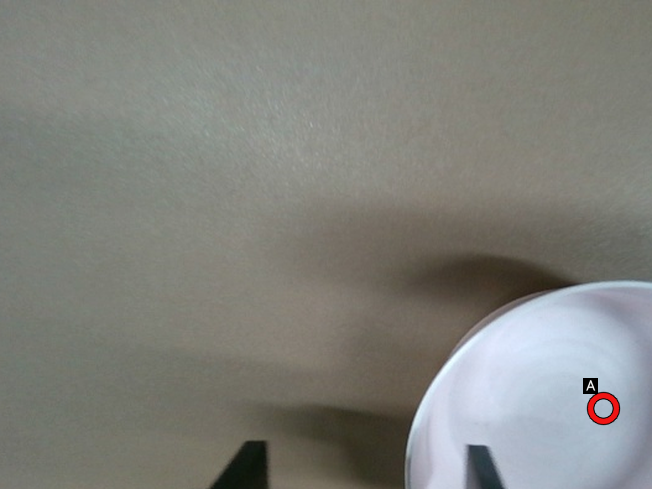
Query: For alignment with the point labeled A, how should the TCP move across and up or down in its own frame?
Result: right: 8.9 centimetres, up: 2.0 centimetres
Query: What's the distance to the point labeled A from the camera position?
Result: 18.0 centimetres
